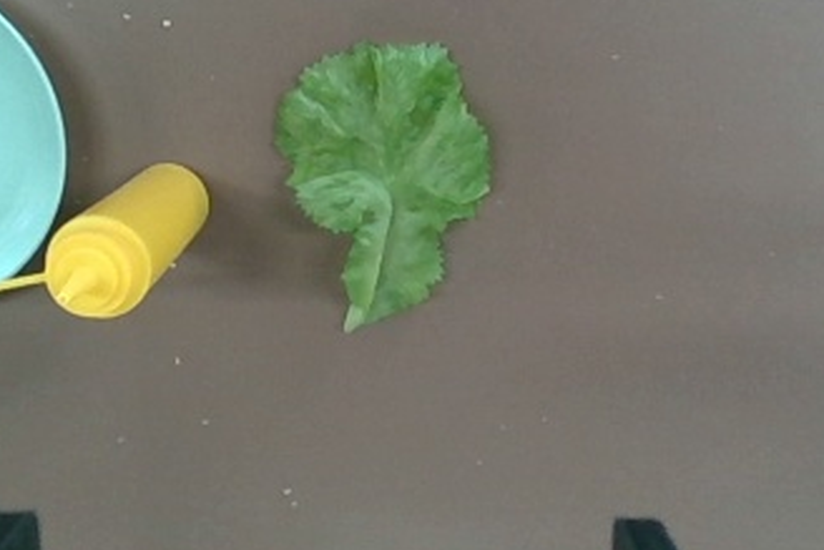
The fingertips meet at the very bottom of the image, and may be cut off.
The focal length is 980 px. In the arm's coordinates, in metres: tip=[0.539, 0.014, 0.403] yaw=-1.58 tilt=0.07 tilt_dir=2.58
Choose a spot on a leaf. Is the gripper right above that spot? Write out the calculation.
Leaf: pixel (380, 139)
Where the gripper would land: (399, 173)
Offset right in the picture ≈ -0.011 m
Offset up in the picture ≈ 0.019 m
Picture right, in the arm's axes = (cos(yaw), sin(yaw)) = (cos(-1.58), sin(-1.58)) = (-0.009, -1.000)
Picture up, in the arm's axes = (-sin(yaw), cos(yaw)) = (1.000, -0.009)
Move = offset right · picture right + offset up · picture up = -0.011 · (-0.009, -1.000) + 0.019 · (1.000, -0.009) = (0.019, 0.011) m
New position = tip + move = (0.539, 0.014) + (0.019, 0.011) = (0.558, 0.025) m
Distance to move = √(0.019² + 0.011²) = 0.022 m
Lined up (within 0.02 m)? 0.022 ≥ 0.02, so no
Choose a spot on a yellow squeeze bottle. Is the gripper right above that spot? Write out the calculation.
Yellow squeeze bottle: pixel (106, 257)
Where the gripper would land: (399, 173)
Offset right in the picture ≈ -0.123 m
Offset up in the picture ≈ -0.013 m
Picture right, in the arm's axes = (cos(yaw), sin(yaw)) = (cos(-1.58), sin(-1.58)) = (-0.009, -1.000)
Picture up, in the arm's axes = (-sin(yaw), cos(yaw)) = (1.000, -0.009)
Move = offset right · picture right + offset up · picture up = -0.123 · (-0.009, -1.000) + (-0.013) · (1.000, -0.009) = (-0.012, 0.123) m
New position = tip + move = (0.539, 0.014) + (-0.012, 0.123) = (0.527, 0.137) m
Distance to move = √((-0.012)² + 0.123²) = 0.124 m
Lined up (within 0.02 m)? 0.124 ≥ 0.02, so no
